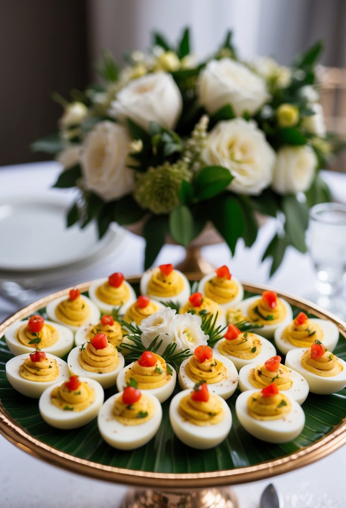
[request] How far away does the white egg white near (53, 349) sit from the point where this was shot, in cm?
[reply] 66.1 centimetres
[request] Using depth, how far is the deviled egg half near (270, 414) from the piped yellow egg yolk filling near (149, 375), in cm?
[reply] 9.6 centimetres
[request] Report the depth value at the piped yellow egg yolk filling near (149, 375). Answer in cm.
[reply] 60.9 centimetres
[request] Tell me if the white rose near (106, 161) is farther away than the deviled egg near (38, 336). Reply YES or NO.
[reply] YES
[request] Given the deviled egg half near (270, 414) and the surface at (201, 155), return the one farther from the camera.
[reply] the surface at (201, 155)
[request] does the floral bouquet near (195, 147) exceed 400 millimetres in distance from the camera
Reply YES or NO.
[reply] YES
